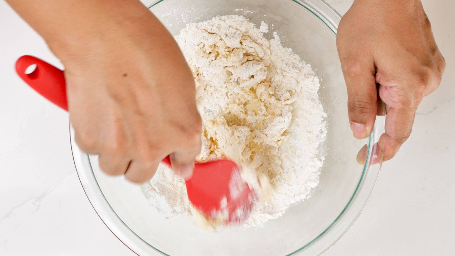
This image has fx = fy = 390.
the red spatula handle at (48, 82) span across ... 0.02 m
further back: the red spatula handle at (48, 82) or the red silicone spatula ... the red silicone spatula
